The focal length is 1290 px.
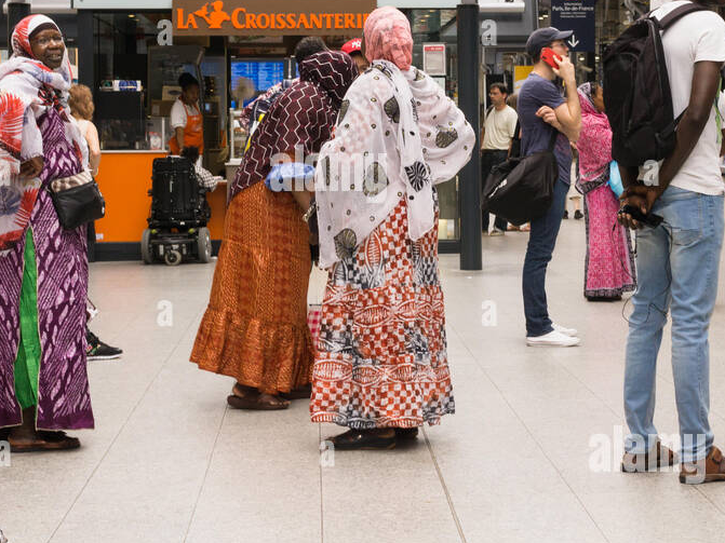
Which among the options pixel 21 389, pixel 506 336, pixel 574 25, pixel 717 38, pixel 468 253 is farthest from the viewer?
pixel 574 25

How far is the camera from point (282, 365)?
5.77 metres

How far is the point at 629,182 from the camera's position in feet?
13.9

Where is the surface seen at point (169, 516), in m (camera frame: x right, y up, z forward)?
(-0.60, -0.76, 3.99)

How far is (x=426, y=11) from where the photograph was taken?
12756 mm

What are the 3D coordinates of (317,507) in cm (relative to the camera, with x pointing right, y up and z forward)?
(-14, -74, 409)

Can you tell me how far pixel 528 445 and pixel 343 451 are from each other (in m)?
0.71

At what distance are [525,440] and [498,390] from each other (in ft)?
3.43

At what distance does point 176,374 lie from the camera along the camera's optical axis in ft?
21.4

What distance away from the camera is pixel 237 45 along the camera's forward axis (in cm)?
1403

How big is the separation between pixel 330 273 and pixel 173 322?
3503 mm

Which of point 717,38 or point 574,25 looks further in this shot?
point 574,25

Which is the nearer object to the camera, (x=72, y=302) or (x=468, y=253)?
(x=72, y=302)

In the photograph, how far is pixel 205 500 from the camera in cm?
418

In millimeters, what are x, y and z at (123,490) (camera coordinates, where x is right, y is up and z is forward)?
(-797, -731, 4311)

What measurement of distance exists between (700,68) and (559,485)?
4.74 feet

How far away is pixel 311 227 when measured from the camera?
5.49 metres

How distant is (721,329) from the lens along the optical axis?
7820 millimetres

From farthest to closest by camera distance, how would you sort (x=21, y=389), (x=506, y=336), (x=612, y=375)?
1. (x=506, y=336)
2. (x=612, y=375)
3. (x=21, y=389)

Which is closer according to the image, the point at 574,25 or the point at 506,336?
the point at 506,336

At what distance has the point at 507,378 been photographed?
6.37 m

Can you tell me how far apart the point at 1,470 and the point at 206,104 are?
32.0ft

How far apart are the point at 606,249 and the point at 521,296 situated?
92 cm
